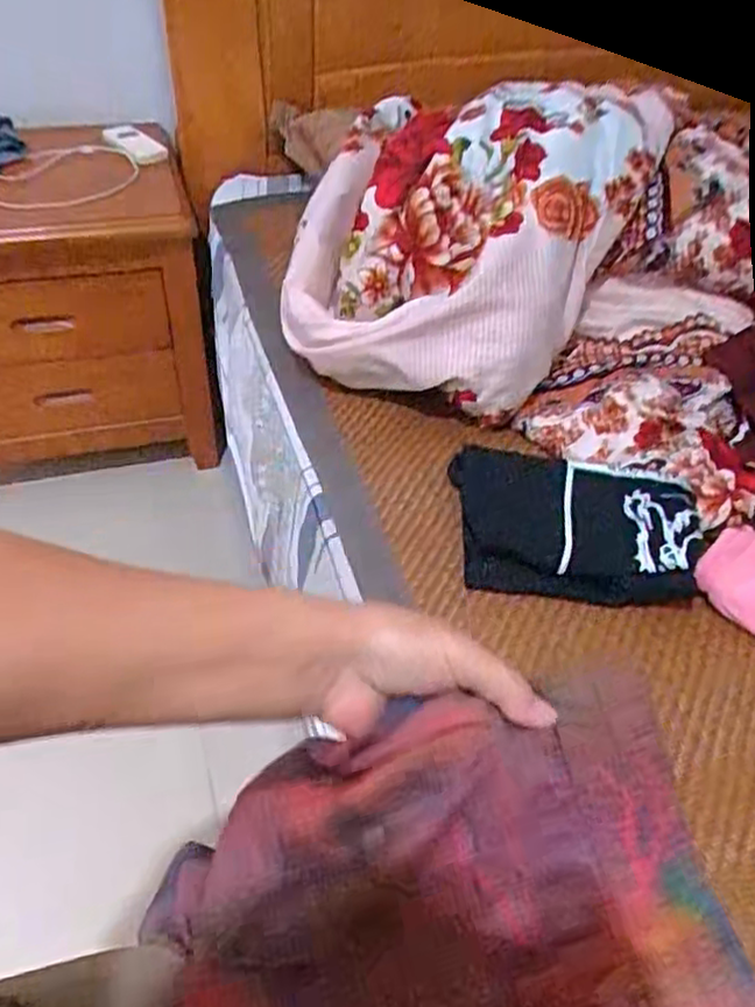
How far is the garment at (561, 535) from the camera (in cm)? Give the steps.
Opposite edges: (461, 508), (704, 549)
Physical span ~ 22.5 cm
Span in pixels = sqrt((704 - 461)**2 + (549 - 508)**2) = 246 px
Focal length ~ 780 px
Distance = focal length * physical span / span in pixels = 780 * 22.5 / 246 = 71.3 cm
